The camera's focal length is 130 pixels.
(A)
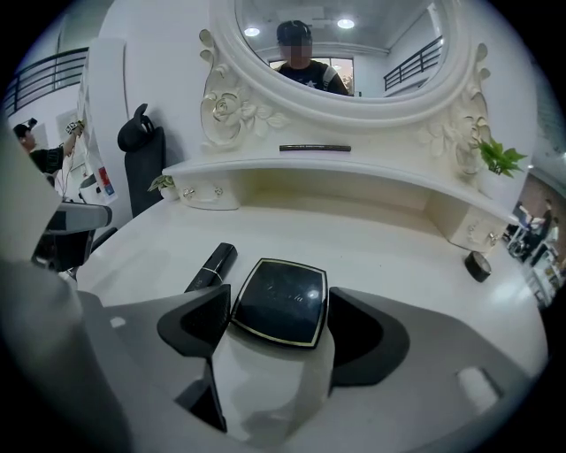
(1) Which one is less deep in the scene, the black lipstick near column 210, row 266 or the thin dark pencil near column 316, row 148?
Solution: The black lipstick is in front.
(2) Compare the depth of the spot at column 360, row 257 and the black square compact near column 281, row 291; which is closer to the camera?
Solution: The black square compact near column 281, row 291 is closest.
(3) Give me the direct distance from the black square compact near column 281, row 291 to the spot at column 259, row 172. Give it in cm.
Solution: My estimate is 25.5 centimetres.
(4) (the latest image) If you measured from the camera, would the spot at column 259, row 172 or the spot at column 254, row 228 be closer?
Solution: It's the spot at column 254, row 228.
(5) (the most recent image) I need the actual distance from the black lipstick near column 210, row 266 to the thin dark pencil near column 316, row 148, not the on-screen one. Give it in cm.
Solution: Straight line: 23.6 centimetres.
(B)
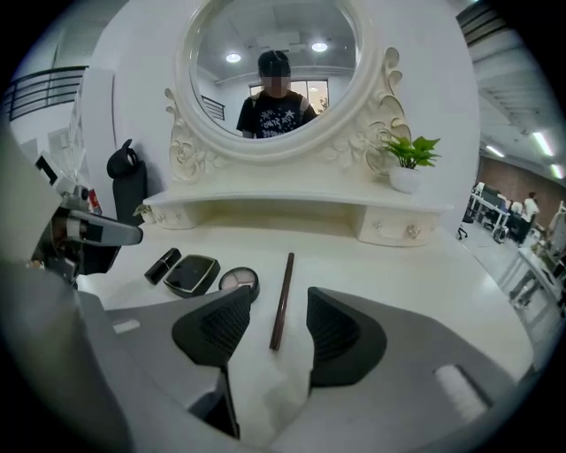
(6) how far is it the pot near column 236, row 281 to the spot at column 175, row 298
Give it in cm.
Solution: 9.8 centimetres or so.
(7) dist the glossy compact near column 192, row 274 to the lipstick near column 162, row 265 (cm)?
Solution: Roughly 7.5 centimetres.
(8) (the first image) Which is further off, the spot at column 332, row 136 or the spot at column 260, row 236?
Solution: The spot at column 332, row 136, I'd say.
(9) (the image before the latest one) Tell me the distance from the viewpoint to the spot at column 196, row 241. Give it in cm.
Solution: Looks like 17.6 centimetres.
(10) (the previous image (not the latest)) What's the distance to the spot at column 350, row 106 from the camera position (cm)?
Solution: It's about 16.0 centimetres away.
